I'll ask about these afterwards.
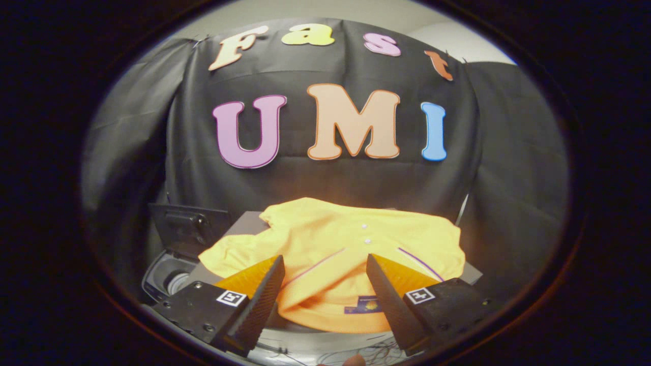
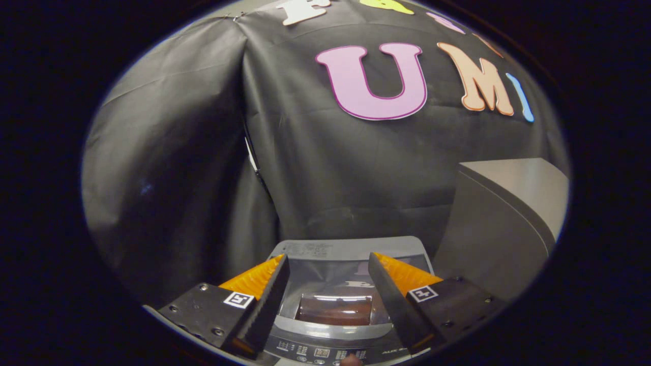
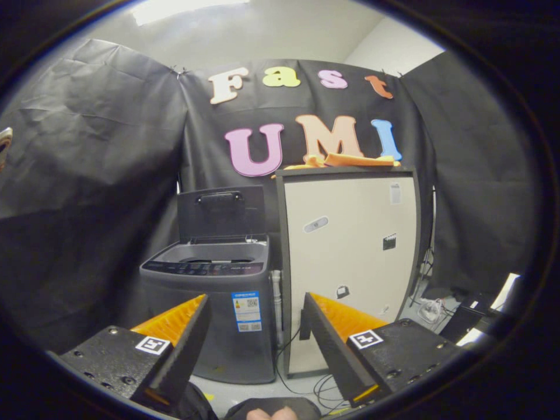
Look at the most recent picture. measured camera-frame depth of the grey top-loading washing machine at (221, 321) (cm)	38
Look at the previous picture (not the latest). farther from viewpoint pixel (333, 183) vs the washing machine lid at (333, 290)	pixel (333, 183)
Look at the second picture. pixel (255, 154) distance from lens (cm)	43
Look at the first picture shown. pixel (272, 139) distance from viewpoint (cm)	50
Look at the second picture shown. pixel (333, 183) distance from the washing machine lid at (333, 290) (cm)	30
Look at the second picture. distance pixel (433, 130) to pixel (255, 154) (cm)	48
